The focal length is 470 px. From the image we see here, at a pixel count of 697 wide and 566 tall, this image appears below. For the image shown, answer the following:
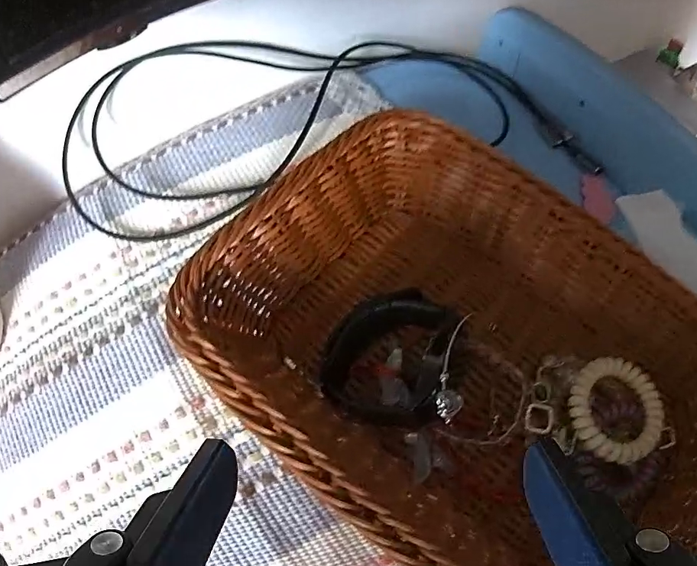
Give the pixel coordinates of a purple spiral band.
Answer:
[637,472]

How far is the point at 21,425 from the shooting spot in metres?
0.239

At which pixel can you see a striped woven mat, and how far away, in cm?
[87,376], 25.5 cm

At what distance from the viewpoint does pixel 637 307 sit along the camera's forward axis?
0.720 feet

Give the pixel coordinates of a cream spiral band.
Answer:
(577, 408)

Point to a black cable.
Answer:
(297, 143)

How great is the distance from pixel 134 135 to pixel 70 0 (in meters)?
0.187

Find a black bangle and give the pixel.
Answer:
(371, 331)

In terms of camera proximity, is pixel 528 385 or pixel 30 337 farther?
pixel 30 337

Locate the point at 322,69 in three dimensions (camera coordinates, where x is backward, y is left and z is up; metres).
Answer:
(-0.374, 0.024, 0.182)

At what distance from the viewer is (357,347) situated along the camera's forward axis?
226 mm

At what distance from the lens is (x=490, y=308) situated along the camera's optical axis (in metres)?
0.257

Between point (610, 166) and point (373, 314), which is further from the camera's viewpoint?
point (610, 166)

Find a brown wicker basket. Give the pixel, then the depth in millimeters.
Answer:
[685, 300], 201 millimeters

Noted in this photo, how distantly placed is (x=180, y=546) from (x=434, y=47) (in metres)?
0.460

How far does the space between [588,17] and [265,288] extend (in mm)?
555

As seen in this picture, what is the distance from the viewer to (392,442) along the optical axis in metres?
0.216

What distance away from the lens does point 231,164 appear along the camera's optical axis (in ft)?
1.091

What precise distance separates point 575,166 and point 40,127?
0.405 metres

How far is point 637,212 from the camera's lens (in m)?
0.233

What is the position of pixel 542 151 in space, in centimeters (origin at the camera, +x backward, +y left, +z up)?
(-34.8, -15.4, 10.9)

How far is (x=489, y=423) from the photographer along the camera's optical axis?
0.218 meters

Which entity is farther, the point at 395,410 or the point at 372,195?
the point at 372,195
